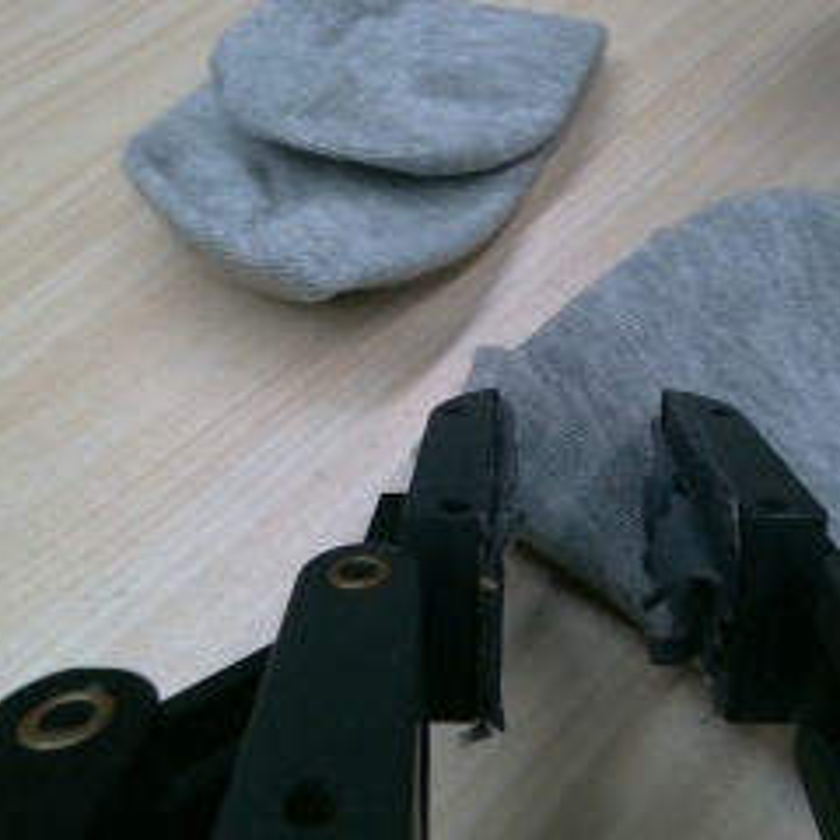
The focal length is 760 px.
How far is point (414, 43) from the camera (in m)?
0.161
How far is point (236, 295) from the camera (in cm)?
14.4
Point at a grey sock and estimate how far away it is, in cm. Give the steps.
Position in the image: (407, 85)
Edges: (222, 87), (582, 87)
Apparent size = 582 - 222 = 360 px
Actual size: about 7.0 cm
Depth = focal length * actual size / apparent size = 760 * 7.0 / 360 = 14.8 cm
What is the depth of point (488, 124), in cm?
14.7
